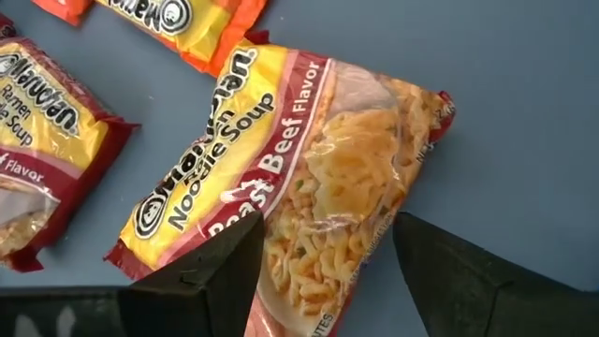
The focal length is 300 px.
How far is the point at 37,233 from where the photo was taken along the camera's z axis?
17.3 centimetres

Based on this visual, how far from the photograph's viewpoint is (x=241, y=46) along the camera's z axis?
0.139 m

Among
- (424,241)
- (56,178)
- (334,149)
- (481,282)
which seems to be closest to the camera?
(481,282)

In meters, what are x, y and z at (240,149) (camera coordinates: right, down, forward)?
(-0.024, -0.009, 0.120)

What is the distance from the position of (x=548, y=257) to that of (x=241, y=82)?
136 mm

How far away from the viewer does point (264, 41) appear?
15.4 centimetres

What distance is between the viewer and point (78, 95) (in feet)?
0.597

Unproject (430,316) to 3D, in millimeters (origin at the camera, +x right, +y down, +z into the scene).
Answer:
(35, 40, 82)

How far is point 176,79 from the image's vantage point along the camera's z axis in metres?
0.188

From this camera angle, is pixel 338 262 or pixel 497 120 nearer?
pixel 338 262

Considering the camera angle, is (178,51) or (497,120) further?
(178,51)

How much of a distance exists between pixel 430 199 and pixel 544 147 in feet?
0.149

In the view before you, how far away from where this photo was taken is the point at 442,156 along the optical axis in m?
0.125

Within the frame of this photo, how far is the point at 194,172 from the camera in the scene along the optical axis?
126mm

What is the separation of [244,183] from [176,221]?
3.4 cm

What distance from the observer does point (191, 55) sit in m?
0.171

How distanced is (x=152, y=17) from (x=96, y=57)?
80 millimetres
